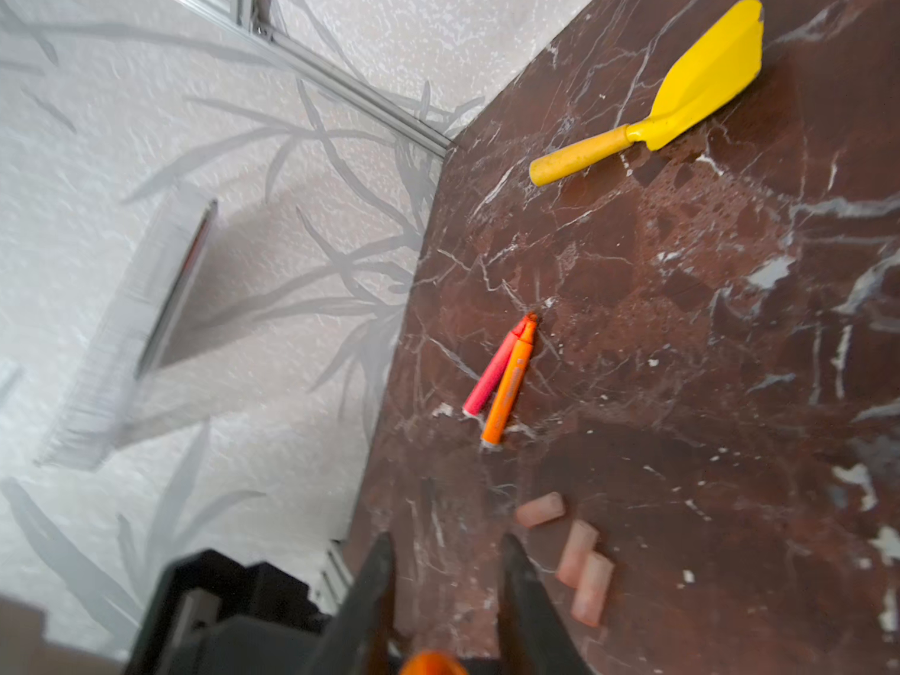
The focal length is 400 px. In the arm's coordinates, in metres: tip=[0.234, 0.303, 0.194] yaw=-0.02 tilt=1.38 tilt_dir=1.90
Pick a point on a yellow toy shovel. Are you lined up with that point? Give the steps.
Yellow toy shovel: pixel (713, 72)
Where the gripper would land if it went straight down: (819, 606)
Gap right in the picture ~ 0.098 m (measured in the arm's xy plane; from this camera angle, the point appears left of the landing spot)
Gap up in the picture ~ 0.275 m
Picture right, in the arm's axes = (cos(yaw), sin(yaw)) = (cos(-0.02), sin(-0.02)) = (1.000, -0.020)
Picture up, in the arm's axes = (-sin(yaw), cos(yaw)) = (0.020, 1.000)
Move = gap right * picture right + gap up * picture up = 0.098 * (1.000, -0.020) + 0.275 * (0.020, 1.000) = (0.104, 0.273) m
New position = tip + move = (0.234, 0.303) + (0.104, 0.273) = (0.338, 0.576) m
Length of the move = sqrt(0.104**2 + 0.273**2) = 0.292 m
Lined up (within 0.02 m)? 0.292 >= 0.02, so no
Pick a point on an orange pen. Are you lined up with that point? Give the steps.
Orange pen: pixel (520, 358)
Where the gripper would land if it went straight down: (819, 606)
Gap right in the picture ~ -0.131 m
Gap up in the picture ~ 0.194 m
Picture right, in the arm's axes = (cos(yaw), sin(yaw)) = (cos(-0.02), sin(-0.02)) = (1.000, -0.020)
Picture up, in the arm's axes = (-sin(yaw), cos(yaw)) = (0.020, 1.000)
Move = gap right * picture right + gap up * picture up = -0.131 * (1.000, -0.020) + 0.194 * (0.020, 1.000) = (-0.127, 0.197) m
New position = tip + move = (0.234, 0.303) + (-0.127, 0.197) = (0.107, 0.500) m
Length of the move = sqrt((-0.127)**2 + 0.197**2) = 0.234 m
Lined up (within 0.02 m)? 0.234 >= 0.02, so no
